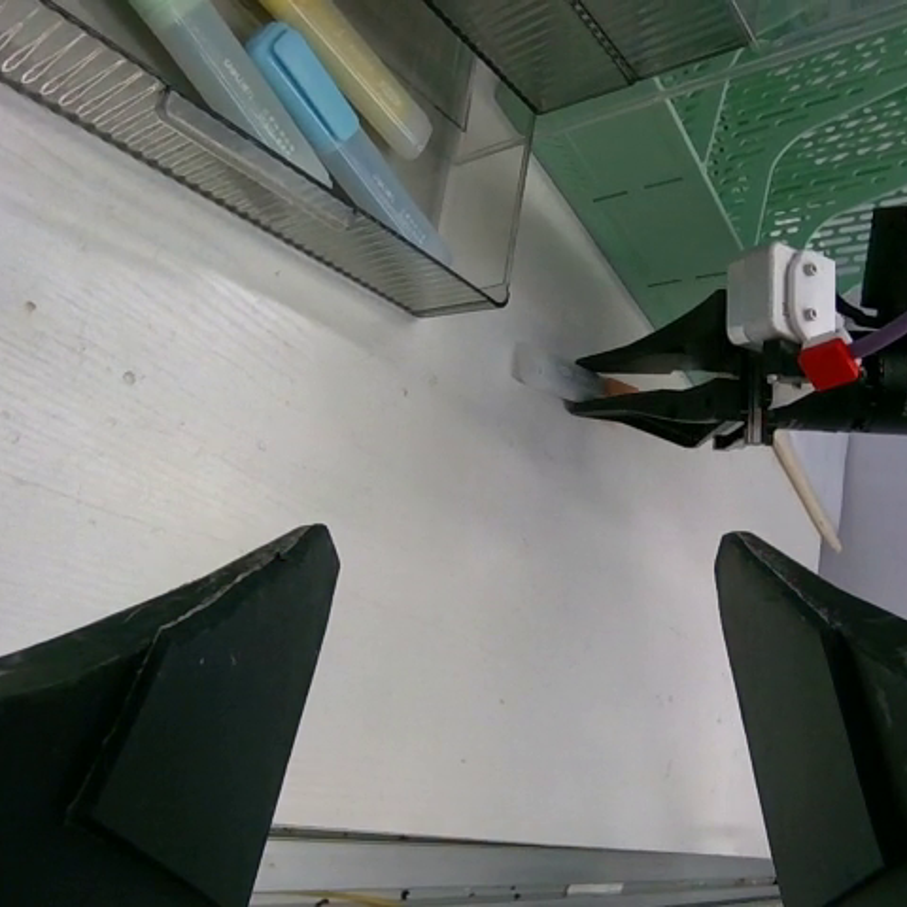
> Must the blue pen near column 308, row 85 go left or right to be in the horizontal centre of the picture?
right
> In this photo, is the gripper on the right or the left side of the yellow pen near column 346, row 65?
right
